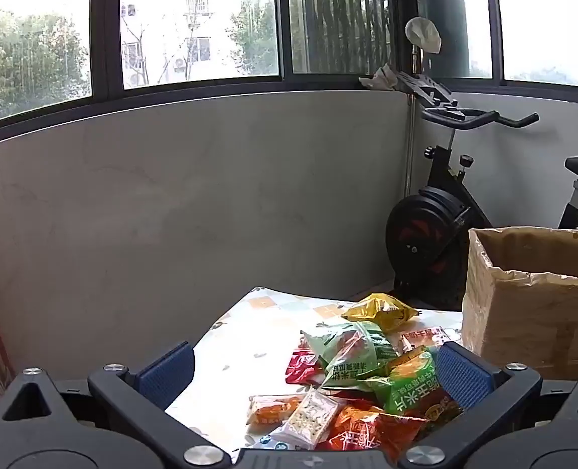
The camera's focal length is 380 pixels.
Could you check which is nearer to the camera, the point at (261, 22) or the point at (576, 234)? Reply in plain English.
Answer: Looking at the point at (261, 22) and the point at (576, 234), the camera sits closer to the point at (576, 234).
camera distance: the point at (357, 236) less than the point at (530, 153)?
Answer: nope
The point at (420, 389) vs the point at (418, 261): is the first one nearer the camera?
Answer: yep
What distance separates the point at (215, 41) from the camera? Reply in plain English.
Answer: In camera coordinates, the point at (215, 41) has a depth of 1.36 metres.
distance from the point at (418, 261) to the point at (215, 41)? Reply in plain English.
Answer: The estimated distance from the point at (215, 41) to the point at (418, 261) is 1.27 metres.
